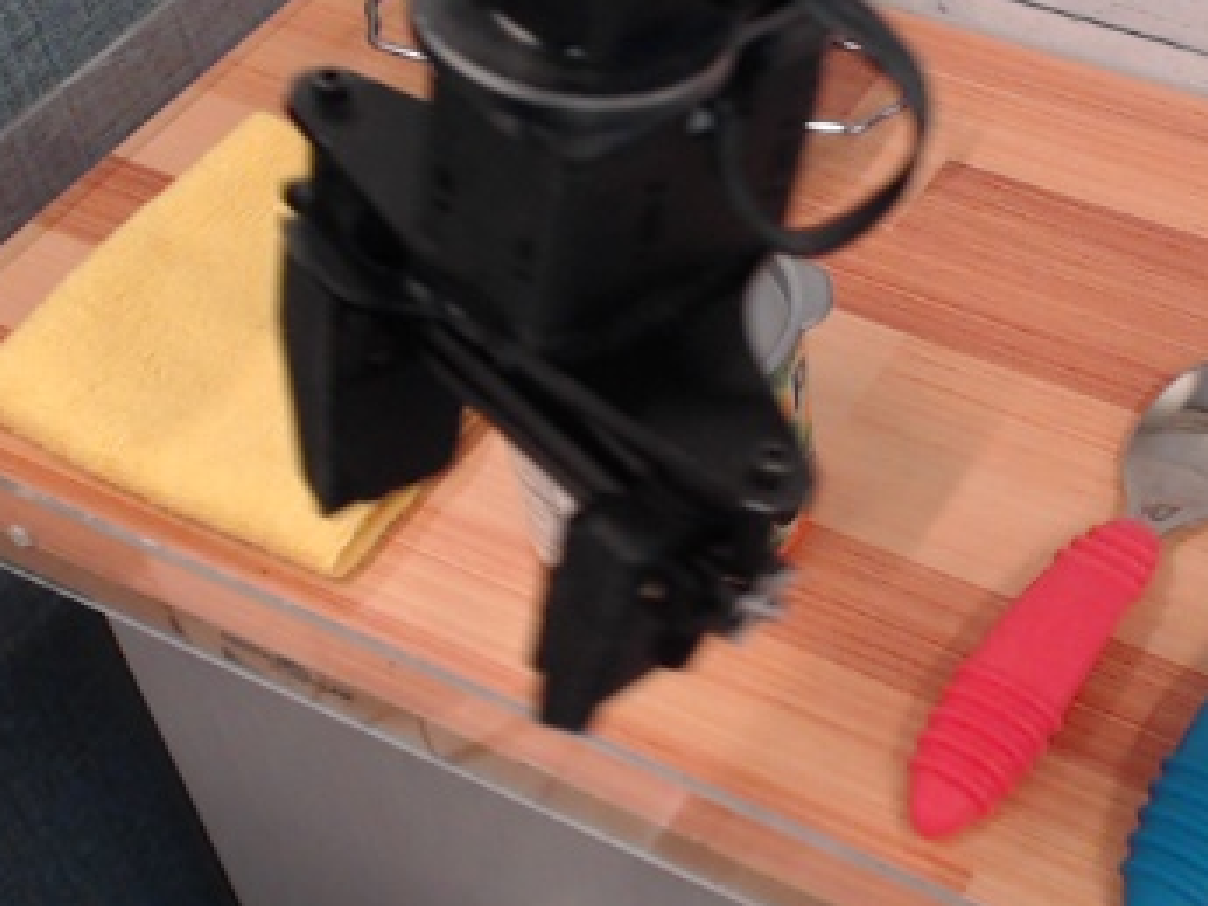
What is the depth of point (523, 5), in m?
0.25
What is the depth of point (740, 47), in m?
0.27
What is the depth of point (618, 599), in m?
0.28
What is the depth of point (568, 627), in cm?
29.4
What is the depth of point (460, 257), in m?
0.28
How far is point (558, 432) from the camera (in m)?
0.29
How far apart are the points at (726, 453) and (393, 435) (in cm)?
8.5
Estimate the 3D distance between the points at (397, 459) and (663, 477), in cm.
7.6
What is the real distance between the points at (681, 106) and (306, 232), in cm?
7.9
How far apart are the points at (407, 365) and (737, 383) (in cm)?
7.0
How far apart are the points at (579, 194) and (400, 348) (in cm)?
7.3
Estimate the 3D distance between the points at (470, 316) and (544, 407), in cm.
2.1
